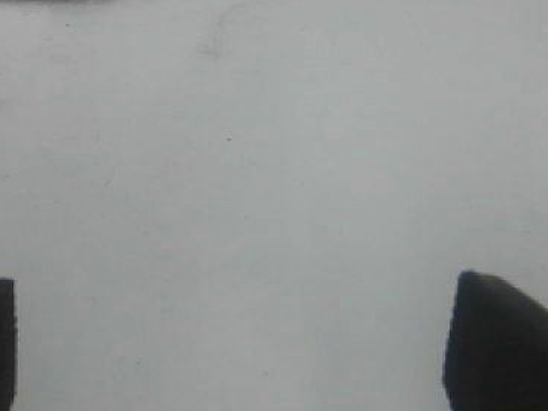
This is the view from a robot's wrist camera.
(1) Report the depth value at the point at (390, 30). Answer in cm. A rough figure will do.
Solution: 51 cm
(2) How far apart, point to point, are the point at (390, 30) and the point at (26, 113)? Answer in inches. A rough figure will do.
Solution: 10 in
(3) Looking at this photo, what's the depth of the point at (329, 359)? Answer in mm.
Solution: 369 mm
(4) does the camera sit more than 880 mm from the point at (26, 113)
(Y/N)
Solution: N
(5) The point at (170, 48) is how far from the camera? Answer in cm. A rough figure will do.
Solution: 49 cm
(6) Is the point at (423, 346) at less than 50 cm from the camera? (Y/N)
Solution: Y
